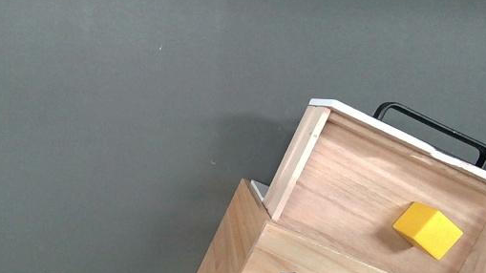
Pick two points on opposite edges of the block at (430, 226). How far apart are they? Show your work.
Real span ≈ 5.2 cm
Edges: (414, 245), (441, 214)
Span in the image = sqrt((441 - 414)^2 + (245 - 214)^2) = 41 px
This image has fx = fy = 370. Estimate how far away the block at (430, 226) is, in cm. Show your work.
Depth = focal length * real span / span in the image = 370 * 5.2 / 41 = 46.9 cm
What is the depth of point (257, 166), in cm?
63.3
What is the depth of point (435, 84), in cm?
60.9
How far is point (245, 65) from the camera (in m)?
0.598
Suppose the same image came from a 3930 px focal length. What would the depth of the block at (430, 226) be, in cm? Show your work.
Depth = focal length * real span / span in the image = 3930 * 5.2 / 41 = 498.4 cm
